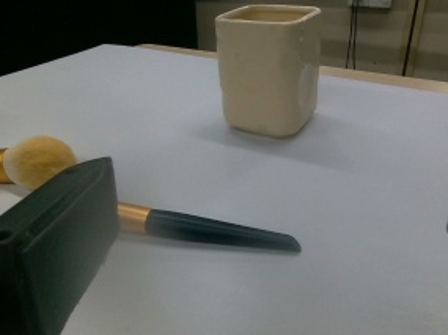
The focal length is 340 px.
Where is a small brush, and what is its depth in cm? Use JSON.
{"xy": [217, 231], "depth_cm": 21.3}
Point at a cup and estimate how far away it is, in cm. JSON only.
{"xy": [269, 68], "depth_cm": 28.9}
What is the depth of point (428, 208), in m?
0.235
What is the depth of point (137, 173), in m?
0.289
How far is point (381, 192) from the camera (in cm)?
25.2
